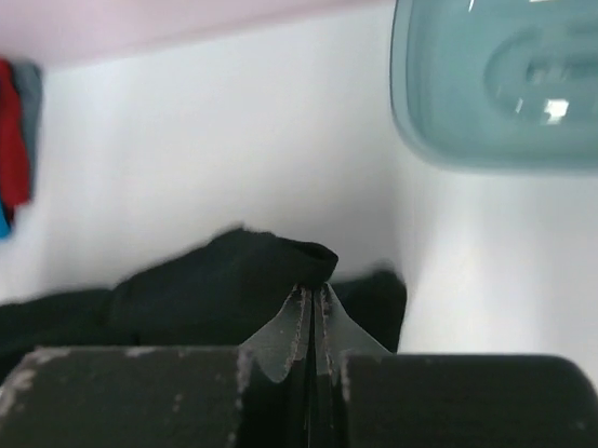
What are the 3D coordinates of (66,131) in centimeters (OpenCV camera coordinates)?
(-37.6, -15.0, 70.2)

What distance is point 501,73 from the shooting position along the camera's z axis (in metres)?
0.468

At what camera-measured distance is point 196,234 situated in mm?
582

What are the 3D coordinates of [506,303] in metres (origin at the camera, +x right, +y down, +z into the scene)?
(0.218, 0.085, 0.435)

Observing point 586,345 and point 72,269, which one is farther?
point 72,269

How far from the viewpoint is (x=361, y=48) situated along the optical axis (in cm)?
54.3

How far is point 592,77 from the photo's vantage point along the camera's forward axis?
0.436 meters

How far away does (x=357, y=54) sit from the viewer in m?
0.543

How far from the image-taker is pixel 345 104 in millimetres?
538

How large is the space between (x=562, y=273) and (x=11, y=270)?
779mm

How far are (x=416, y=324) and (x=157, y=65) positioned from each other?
1.704 ft

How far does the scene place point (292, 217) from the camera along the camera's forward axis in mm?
536

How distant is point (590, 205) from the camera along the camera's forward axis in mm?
424

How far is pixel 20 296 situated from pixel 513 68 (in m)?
0.763

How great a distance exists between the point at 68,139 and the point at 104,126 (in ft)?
0.237

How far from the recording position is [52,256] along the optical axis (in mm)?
665

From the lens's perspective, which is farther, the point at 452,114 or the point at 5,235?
the point at 5,235

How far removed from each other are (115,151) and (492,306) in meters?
0.567

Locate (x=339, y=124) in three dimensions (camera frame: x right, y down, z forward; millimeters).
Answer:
(50, -124, 537)

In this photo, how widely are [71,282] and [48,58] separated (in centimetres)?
33.8

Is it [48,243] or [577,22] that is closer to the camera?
[577,22]
